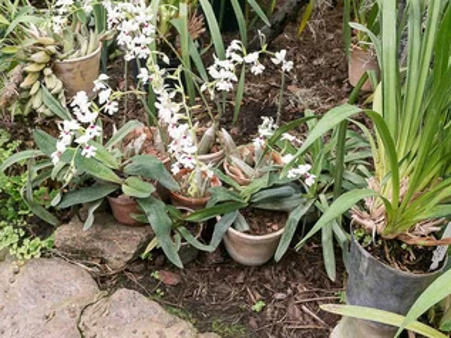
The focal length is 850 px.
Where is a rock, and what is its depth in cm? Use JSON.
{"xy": [103, 240], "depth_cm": 226.1}
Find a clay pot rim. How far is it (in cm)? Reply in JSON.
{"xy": [394, 269], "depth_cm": 184.1}
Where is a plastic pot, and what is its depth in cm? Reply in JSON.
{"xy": [252, 246], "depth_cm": 218.9}
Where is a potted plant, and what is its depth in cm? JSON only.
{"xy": [64, 48], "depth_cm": 247.1}
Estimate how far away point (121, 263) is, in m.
2.25
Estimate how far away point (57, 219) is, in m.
2.33
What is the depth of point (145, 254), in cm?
224.6
